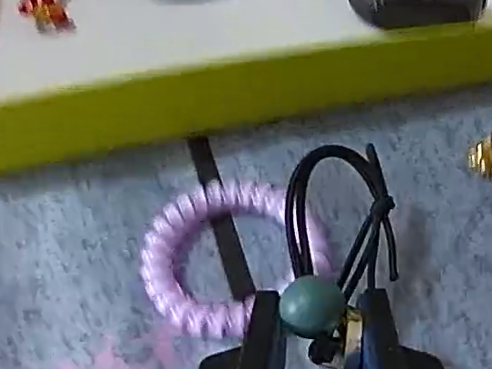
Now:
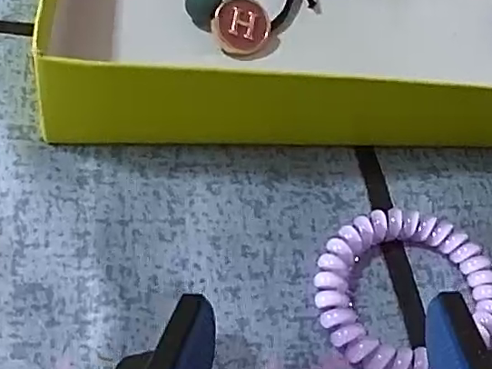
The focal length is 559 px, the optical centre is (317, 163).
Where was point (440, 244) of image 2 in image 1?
[262, 209]
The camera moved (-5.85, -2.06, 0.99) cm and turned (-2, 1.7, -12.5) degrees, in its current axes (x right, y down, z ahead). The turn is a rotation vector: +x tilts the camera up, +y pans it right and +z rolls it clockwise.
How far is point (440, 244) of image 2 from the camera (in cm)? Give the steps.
Match in image 1: (262, 209)
Lens distortion: small
With the camera's turn undone = (262, 209) rotated by (2, -1.7, 12.5) degrees = (239, 175)
Parallax in x = 239 − 440 = -201 px
Pixels from centre = 239 − 317 = -78 px
Depth = (focal length × move right − pixels from centre × move ahead) / parallax = (559 × (-5.85) − (-78) × 0.99) / (-201) = (-3270.15 − (-77.22)) / (-201) = -3192.93 / (-201) = 15.9 cm
